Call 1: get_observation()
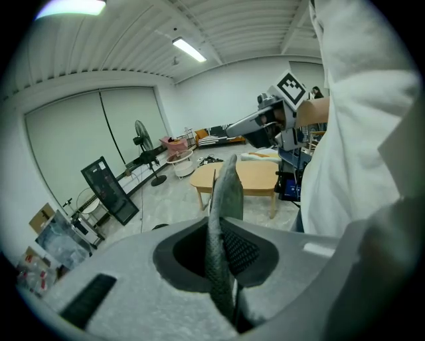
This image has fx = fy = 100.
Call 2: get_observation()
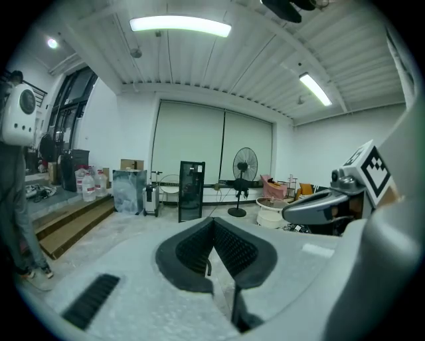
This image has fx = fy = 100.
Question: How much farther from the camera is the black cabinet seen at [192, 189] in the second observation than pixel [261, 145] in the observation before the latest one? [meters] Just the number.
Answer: 1.30

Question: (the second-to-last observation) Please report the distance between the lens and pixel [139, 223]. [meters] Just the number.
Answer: 1.22

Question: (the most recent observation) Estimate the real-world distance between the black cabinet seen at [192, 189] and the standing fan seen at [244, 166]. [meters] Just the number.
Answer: 1.17

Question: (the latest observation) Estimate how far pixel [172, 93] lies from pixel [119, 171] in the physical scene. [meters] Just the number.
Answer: 2.11

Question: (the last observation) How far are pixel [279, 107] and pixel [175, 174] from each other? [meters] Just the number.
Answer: 3.63

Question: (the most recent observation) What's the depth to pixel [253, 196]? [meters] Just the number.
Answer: 2.78

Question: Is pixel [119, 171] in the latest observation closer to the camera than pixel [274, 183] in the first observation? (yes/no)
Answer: no

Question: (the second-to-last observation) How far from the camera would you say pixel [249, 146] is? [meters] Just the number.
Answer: 2.96

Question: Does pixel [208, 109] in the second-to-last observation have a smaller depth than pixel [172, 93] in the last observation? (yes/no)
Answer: no

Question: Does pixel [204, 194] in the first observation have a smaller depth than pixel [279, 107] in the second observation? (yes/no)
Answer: yes

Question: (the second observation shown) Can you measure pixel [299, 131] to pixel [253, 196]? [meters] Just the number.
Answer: 2.94

